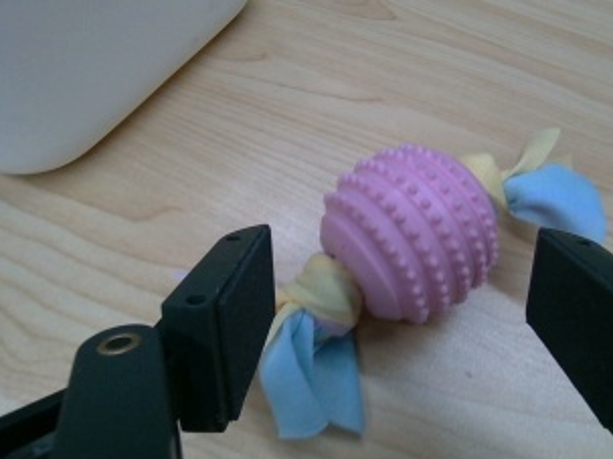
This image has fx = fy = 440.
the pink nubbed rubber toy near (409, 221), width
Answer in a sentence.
The pink nubbed rubber toy near (409, 221) measures 4.6cm across.
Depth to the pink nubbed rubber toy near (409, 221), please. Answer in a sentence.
Along the camera's viewing axis, the pink nubbed rubber toy near (409, 221) is 12.1cm out.
